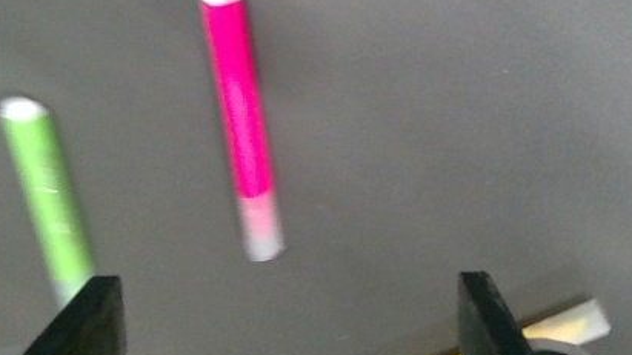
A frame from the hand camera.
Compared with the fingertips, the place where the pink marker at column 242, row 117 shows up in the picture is higher.
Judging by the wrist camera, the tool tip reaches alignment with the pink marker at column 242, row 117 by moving up.
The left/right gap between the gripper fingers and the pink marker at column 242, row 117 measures 0.03 metres to the left.
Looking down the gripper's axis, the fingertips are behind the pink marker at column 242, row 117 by 0.10 metres.
